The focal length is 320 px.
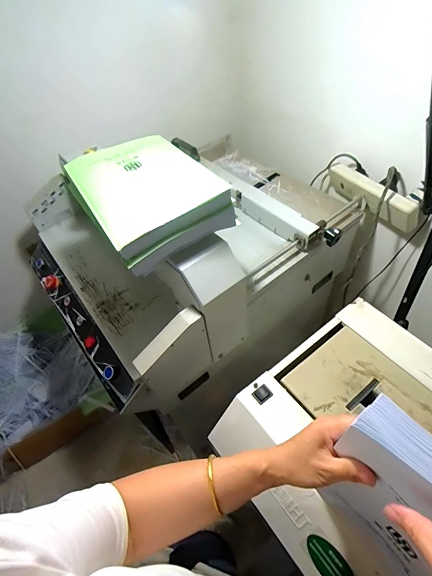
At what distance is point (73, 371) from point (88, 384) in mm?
97

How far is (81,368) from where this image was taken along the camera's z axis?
1.442m

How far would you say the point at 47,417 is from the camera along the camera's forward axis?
137.3 cm

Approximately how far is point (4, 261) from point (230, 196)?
3.915 feet

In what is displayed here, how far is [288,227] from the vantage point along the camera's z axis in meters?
0.907

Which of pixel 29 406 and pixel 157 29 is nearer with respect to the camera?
pixel 157 29

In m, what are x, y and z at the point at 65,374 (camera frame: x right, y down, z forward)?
(-0.675, 0.390, 1.426)

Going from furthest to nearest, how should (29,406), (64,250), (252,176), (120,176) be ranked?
(29,406) > (252,176) > (64,250) > (120,176)

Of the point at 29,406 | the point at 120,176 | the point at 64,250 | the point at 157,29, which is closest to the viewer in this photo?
the point at 120,176

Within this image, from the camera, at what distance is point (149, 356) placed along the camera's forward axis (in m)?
0.569

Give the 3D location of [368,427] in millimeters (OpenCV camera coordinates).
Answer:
(121, 111, 252)

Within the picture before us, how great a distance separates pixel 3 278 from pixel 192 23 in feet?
4.011

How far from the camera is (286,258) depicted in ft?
2.595

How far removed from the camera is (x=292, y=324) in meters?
1.094

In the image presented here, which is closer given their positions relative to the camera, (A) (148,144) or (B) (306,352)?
(B) (306,352)

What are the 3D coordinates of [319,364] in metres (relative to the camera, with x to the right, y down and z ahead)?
(0.196, 0.145, 0.599)

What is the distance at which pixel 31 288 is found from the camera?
1452 mm

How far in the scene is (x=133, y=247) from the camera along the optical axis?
1.619 feet

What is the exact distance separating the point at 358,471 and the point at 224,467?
145 mm

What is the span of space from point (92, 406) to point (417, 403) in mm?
1124

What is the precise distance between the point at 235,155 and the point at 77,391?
119.3 centimetres

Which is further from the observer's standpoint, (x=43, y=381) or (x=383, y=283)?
(x=43, y=381)

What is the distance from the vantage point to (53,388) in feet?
4.606
